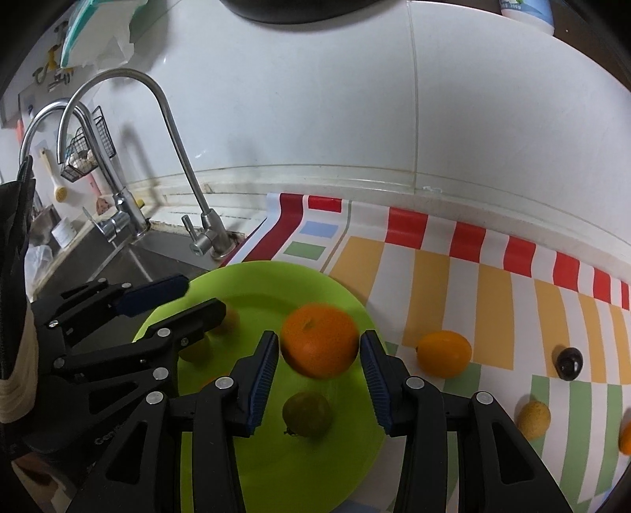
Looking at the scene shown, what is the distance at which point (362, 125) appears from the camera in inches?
8.32

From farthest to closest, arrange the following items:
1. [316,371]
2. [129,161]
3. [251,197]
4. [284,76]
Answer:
[129,161], [251,197], [284,76], [316,371]

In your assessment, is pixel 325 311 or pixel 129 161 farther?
pixel 129 161

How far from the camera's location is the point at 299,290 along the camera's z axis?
0.646ft

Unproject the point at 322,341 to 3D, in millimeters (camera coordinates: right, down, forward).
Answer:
(1, 31, 103)

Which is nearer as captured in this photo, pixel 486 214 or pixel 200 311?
pixel 200 311

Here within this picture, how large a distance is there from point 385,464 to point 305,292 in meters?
0.141

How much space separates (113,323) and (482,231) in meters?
0.475

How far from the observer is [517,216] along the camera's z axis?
0.186 metres

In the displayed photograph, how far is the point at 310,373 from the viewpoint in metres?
0.107

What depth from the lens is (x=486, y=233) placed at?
208 millimetres

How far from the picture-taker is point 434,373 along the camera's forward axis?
138 mm

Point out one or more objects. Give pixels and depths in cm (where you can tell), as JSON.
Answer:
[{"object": "dark fruit", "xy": [570, 363]}, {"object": "yellow-orange fruit", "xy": [444, 353], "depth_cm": 13.2}, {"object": "green fruit", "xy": [306, 412], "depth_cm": 11.8}, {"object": "large orange", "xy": [320, 339], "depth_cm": 10.3}, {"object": "mat", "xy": [434, 276], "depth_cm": 20.6}, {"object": "tan fruit", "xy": [532, 420]}]

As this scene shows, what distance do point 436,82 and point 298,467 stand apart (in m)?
0.307

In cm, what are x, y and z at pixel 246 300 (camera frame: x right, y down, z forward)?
(-6.4, 2.5, 20.6)

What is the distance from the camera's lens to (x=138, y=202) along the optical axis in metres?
0.468

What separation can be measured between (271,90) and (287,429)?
31.0cm

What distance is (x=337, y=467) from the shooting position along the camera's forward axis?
10.1 cm
